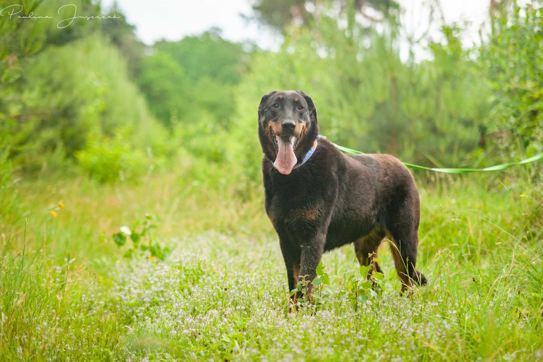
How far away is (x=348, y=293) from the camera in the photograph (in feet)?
9.15

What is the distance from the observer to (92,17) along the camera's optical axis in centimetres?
619

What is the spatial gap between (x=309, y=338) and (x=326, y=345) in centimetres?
11

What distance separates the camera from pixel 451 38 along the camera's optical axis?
6412 mm

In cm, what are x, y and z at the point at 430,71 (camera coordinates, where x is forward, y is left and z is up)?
(706, -287, 197)

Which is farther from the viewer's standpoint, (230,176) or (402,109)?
(230,176)

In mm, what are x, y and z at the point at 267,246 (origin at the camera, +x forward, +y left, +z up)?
(5227, 47, -876)

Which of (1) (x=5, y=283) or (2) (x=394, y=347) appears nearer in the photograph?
(2) (x=394, y=347)

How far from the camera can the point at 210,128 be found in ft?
41.2

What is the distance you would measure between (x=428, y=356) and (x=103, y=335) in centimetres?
226

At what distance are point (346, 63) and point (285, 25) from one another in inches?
593

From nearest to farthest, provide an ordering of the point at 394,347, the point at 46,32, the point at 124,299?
the point at 394,347, the point at 124,299, the point at 46,32

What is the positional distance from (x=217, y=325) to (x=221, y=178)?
6904 millimetres

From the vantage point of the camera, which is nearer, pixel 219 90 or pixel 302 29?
pixel 302 29

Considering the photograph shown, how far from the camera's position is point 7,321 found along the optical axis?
104 inches

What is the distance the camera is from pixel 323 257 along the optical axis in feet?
15.2

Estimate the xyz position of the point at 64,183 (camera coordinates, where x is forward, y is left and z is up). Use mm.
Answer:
(9280, 4948, -56)

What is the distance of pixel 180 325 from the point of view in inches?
108

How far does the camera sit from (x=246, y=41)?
117 ft

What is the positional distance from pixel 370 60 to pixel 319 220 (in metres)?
5.35

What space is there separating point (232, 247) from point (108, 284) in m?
1.52

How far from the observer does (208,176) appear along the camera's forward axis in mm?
9803

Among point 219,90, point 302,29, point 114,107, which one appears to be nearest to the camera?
point 114,107
